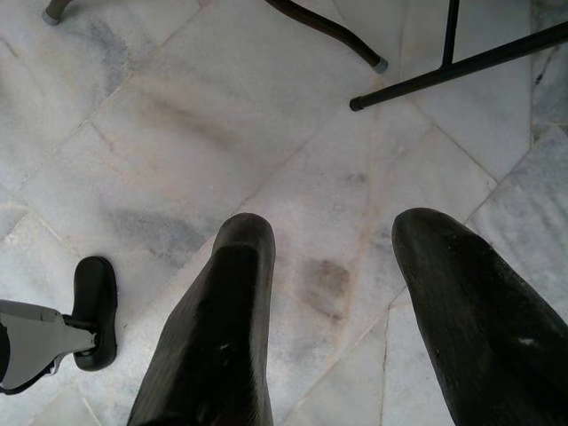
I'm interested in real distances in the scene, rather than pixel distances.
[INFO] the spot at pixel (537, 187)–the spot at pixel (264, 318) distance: 76 cm
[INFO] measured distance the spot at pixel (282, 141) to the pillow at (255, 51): No pillow in view
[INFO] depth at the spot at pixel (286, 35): 67 cm
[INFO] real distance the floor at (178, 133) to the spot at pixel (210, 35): 20 cm
